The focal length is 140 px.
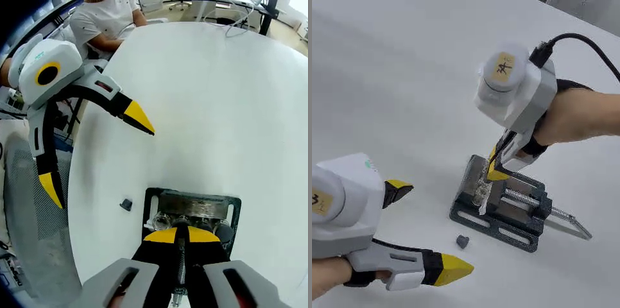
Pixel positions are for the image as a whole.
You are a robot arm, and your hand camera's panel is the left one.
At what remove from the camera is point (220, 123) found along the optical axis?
187 mm

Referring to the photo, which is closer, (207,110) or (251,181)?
(251,181)

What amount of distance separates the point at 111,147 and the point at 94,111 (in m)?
0.103

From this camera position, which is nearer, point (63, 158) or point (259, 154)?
point (259, 154)

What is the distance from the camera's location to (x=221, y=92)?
0.646 feet

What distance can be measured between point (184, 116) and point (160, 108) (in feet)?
0.144

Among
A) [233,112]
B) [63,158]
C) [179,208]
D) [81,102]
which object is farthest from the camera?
[81,102]

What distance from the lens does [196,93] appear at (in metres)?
0.208

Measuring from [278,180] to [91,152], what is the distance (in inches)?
13.03

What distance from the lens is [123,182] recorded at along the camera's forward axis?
0.694ft

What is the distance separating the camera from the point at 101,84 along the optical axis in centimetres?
14.5

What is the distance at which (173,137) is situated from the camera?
203 mm

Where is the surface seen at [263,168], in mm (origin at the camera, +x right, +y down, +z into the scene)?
(163, 20, 154)

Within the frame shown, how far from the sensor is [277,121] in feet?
0.521

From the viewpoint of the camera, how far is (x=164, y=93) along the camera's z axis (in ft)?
0.737

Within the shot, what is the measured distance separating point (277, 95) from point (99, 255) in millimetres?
475

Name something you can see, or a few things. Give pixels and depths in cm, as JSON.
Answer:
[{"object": "vials", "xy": [160, 223], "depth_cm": 13.4}, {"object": "vise", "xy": [190, 204], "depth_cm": 13.4}]

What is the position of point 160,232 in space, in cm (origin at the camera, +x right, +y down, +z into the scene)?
(0.3, 5.8, 9.1)
